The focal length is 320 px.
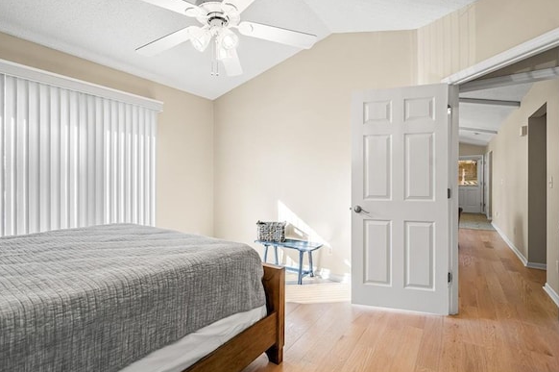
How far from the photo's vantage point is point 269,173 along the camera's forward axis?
14.5ft

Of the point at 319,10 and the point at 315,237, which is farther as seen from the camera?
the point at 315,237

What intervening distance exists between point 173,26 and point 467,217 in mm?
9999

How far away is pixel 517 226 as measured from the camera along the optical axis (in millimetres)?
5184

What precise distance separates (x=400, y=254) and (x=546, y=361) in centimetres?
116

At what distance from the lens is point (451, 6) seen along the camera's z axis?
9.18 ft

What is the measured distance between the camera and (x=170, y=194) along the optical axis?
4.20 m

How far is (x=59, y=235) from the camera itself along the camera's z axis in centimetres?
215

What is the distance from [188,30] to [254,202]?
284 cm

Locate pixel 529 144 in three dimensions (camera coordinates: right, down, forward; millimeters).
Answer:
(3443, -568, 4549)

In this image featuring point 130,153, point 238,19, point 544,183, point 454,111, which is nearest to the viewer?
point 238,19

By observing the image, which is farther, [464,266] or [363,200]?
[464,266]

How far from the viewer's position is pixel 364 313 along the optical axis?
2.91m

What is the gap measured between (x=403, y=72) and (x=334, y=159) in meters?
1.18

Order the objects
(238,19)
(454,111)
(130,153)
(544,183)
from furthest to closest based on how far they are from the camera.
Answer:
(544,183), (130,153), (454,111), (238,19)

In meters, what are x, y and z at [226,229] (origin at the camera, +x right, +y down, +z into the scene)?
(-0.80, 0.65, 4.81)

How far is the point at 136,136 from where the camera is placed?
3.71m

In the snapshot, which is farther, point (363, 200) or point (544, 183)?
point (544, 183)

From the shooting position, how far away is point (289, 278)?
3.97 metres

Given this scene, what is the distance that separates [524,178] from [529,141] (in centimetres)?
54

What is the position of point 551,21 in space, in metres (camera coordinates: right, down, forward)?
(1.71, -1.03, 2.08)

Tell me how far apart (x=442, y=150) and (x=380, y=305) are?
150 cm

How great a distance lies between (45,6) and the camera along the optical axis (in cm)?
247
